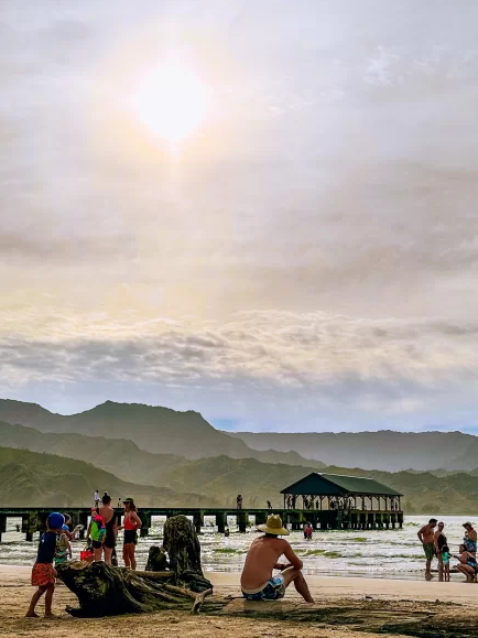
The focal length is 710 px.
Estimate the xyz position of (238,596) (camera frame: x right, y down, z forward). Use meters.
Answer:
(-0.01, 4.42, 10.75)

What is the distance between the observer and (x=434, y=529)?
1933 centimetres

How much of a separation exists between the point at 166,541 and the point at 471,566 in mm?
9622

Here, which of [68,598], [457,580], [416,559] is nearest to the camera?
[68,598]

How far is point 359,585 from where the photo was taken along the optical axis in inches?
636

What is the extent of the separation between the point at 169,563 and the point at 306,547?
24737 millimetres

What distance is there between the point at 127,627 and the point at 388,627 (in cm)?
337

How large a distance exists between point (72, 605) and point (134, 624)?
10.3ft

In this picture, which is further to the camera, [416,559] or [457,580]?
[416,559]

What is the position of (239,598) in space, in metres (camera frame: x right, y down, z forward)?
(0.01, 4.31, 10.39)

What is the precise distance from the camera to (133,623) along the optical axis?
925 cm

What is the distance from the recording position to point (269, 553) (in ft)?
33.6

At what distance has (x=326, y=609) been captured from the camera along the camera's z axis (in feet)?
30.7

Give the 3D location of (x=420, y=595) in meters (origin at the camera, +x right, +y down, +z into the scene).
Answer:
(3.67, 5.65, 13.75)

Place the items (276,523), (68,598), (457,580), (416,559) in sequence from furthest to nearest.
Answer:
1. (416,559)
2. (457,580)
3. (68,598)
4. (276,523)

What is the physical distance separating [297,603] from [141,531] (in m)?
35.2

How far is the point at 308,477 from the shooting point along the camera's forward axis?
72025 mm

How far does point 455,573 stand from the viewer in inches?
834

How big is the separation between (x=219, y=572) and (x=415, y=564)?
8582 millimetres

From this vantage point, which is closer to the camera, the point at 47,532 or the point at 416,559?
the point at 47,532

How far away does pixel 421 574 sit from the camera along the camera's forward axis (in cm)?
2053

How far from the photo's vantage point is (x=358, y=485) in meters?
74.3

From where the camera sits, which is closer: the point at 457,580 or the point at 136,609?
the point at 136,609
